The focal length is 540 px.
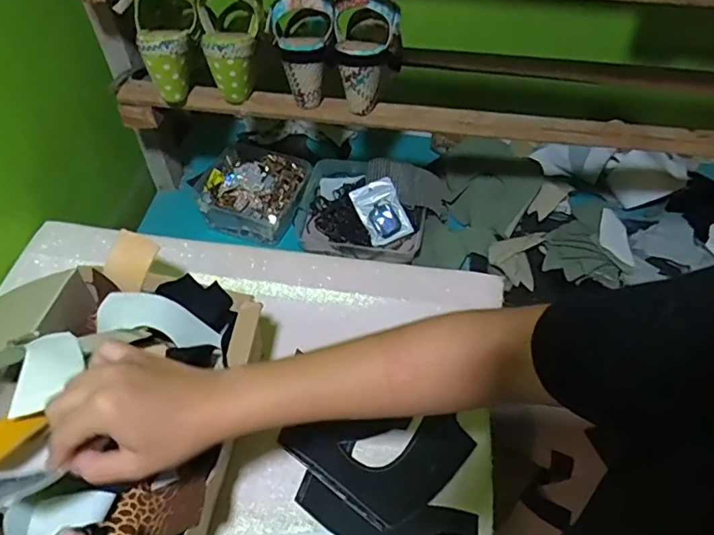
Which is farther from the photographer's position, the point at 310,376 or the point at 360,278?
the point at 360,278

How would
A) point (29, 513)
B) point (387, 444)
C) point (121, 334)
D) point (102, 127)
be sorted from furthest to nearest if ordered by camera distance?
point (102, 127) > point (387, 444) > point (121, 334) > point (29, 513)

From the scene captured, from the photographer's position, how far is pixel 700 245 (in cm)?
88.2

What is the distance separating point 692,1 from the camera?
0.548 metres

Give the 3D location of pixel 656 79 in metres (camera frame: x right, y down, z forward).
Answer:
(0.441, -0.276, 0.784)

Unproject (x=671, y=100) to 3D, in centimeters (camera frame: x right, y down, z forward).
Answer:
(49.3, -26.2, 83.4)

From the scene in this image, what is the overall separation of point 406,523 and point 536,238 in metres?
0.528

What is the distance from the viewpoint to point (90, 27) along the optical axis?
723 mm

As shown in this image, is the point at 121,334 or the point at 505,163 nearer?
the point at 121,334

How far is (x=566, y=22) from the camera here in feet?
2.740

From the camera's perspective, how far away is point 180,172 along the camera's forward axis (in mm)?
976

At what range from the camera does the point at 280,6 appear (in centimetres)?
63.9

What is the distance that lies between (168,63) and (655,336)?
0.611 m

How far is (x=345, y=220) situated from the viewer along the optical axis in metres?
0.838

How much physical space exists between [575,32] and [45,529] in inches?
37.09

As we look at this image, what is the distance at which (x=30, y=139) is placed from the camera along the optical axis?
2.355 ft

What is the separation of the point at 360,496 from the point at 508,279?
434 mm

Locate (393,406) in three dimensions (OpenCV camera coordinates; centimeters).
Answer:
(2.5, 9.6, 37.0)

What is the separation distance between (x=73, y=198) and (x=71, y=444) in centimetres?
58.9

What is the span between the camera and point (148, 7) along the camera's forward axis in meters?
0.725

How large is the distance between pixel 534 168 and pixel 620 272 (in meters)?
0.231

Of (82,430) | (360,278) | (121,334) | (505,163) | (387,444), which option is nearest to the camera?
(82,430)

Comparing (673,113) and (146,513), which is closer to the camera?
(146,513)
